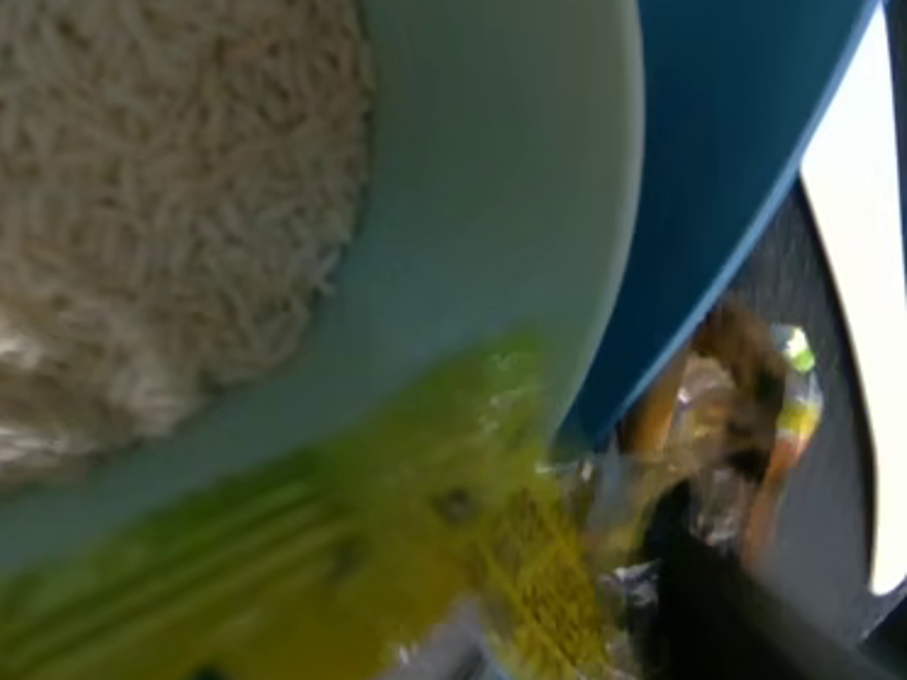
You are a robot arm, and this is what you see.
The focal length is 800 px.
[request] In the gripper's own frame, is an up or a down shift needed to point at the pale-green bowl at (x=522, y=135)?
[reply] Up.
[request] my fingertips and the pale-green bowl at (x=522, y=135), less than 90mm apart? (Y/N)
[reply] Y.
